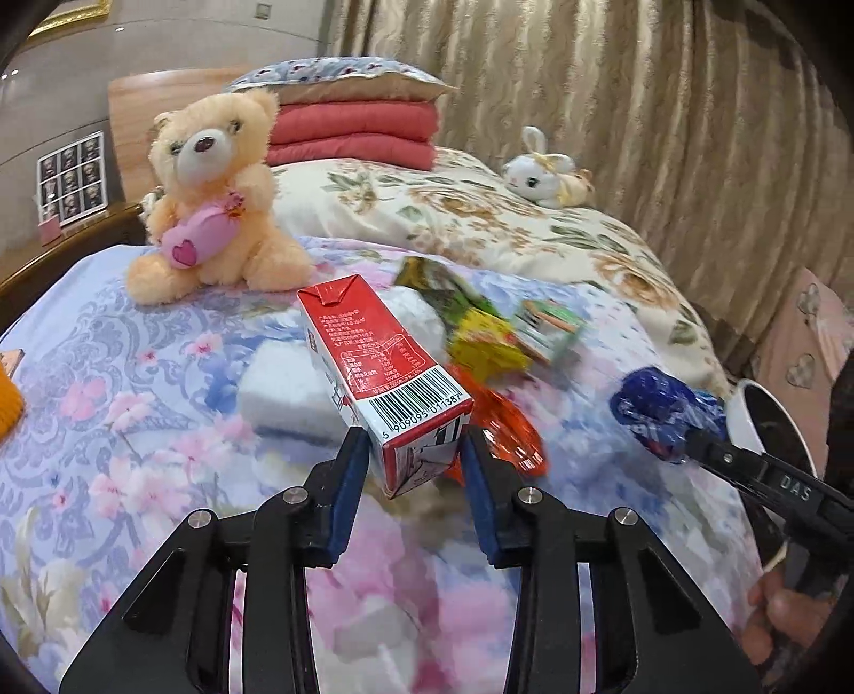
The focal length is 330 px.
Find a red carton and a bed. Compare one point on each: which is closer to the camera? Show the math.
Red carton: at (381, 374), depth: about 10.7 cm
Bed: at (134, 427), depth: about 15.7 cm
Compare the depths: 10.7 < 15.7
Closer to the camera: red carton
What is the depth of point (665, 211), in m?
1.068
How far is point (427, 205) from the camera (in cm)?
51.6
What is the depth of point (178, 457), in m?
0.151
